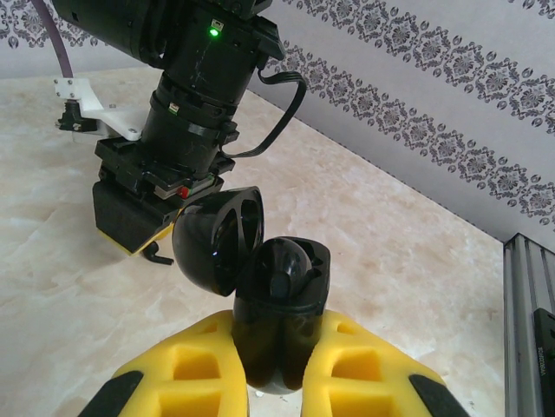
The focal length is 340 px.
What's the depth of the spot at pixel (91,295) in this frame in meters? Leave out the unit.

0.272

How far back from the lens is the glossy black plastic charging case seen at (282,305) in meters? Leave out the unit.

0.068

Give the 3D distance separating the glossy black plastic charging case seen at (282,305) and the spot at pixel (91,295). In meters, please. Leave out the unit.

0.257

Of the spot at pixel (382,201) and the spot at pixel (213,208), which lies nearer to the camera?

spot at pixel (213,208)

